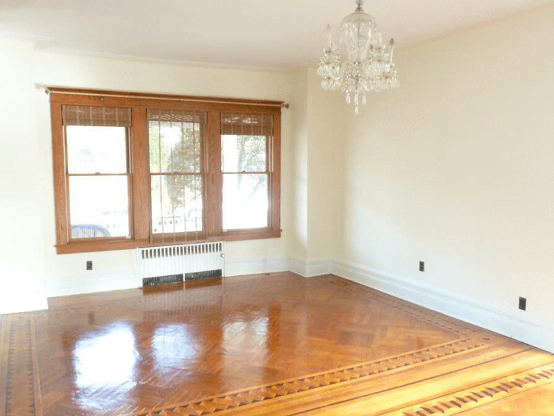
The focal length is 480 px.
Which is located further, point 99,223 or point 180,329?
point 99,223

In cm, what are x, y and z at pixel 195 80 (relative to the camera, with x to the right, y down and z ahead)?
(-106, -165, 627)

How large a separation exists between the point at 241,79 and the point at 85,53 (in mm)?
2005

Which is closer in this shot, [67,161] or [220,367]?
[220,367]

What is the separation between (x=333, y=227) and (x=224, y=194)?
1590mm

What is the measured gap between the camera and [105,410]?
10.1ft

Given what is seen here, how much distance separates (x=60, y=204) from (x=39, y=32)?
1.90m

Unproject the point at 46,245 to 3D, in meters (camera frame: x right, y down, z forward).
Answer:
(-2.69, 0.44, 5.58)

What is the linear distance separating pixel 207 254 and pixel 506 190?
374cm

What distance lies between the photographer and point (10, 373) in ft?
11.8

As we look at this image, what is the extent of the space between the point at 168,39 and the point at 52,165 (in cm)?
199

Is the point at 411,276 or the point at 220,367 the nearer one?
the point at 220,367

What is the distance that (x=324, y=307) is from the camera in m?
5.31

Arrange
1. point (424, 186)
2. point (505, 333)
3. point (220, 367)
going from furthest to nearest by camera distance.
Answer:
point (424, 186)
point (505, 333)
point (220, 367)

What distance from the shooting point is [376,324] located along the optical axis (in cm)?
475

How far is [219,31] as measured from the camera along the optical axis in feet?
15.5

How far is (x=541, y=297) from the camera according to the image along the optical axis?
4.12 m

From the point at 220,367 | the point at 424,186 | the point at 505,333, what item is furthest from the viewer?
the point at 424,186

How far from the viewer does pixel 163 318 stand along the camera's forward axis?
16.1 feet

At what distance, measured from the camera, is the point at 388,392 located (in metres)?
3.35

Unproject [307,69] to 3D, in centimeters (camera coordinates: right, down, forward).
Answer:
(39, -181, 638)

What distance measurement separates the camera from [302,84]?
6.51 metres

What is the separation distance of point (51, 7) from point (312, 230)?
406cm
